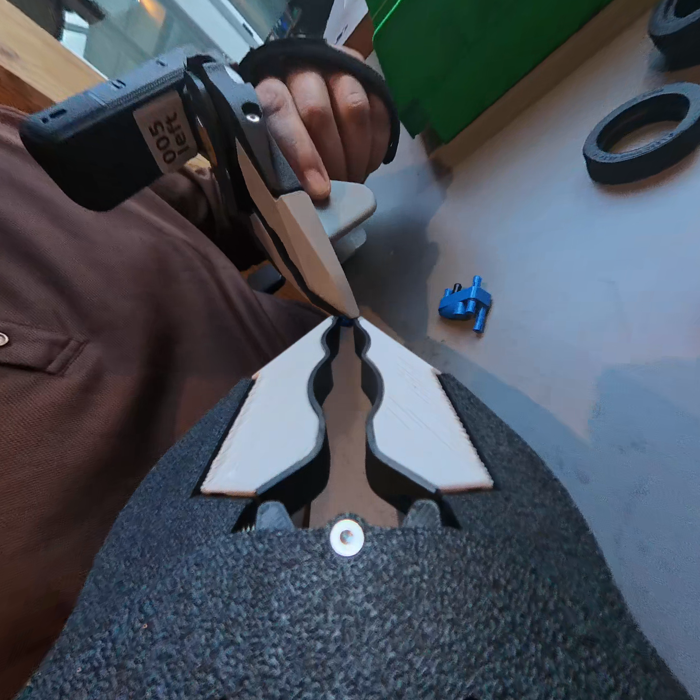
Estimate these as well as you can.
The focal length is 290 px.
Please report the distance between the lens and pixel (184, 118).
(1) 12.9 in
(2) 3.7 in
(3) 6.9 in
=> 3
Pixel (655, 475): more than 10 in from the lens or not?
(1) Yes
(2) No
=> 2
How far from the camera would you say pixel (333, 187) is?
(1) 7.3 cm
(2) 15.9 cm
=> 2
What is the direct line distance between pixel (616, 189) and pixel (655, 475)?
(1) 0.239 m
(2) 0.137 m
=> 2
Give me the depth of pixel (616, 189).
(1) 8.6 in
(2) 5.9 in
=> 2
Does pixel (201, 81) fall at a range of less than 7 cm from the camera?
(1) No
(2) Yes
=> 1
